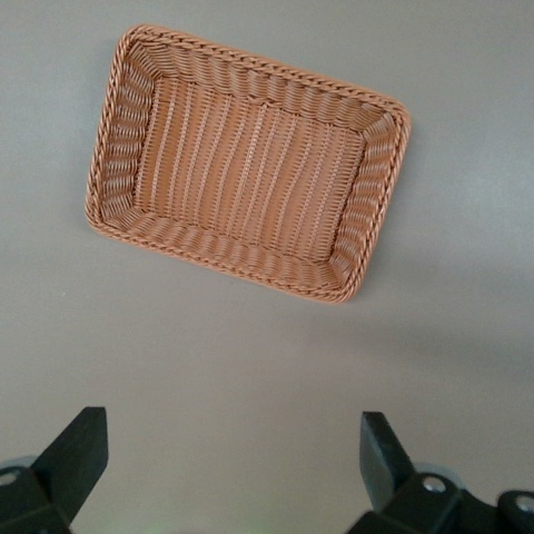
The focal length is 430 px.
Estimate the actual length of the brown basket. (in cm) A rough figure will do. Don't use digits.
thirty-four centimetres
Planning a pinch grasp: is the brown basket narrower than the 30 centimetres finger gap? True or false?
true
